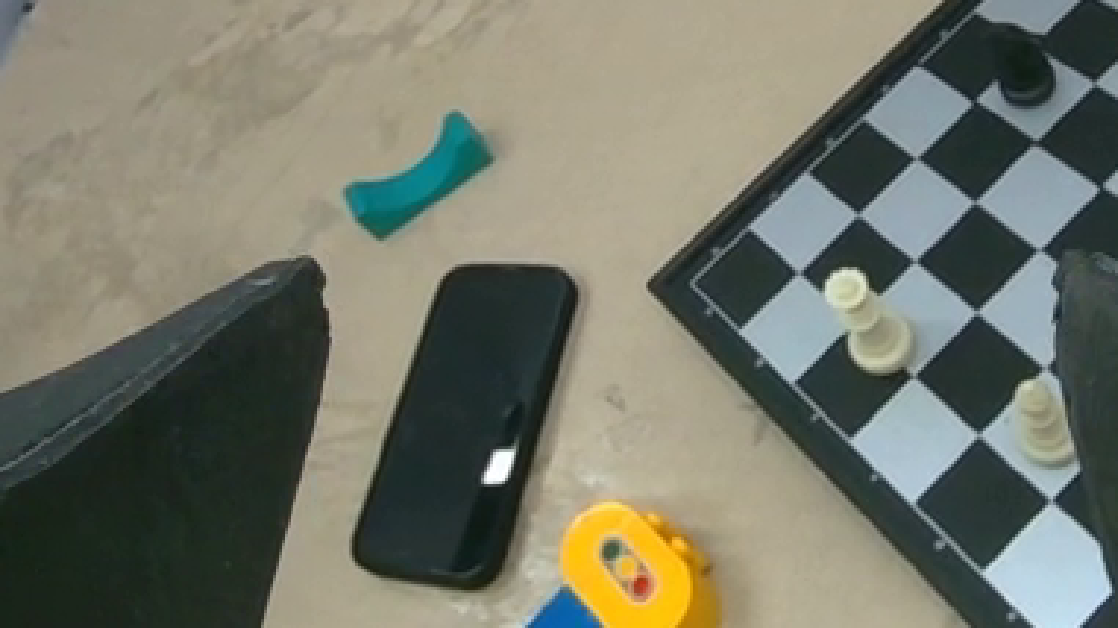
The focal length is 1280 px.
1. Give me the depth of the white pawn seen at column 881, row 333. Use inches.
19.4 in
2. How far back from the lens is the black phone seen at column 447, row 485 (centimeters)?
56.2 cm
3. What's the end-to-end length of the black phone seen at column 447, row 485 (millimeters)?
147 mm
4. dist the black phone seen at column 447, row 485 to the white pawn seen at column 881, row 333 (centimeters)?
21.0 cm
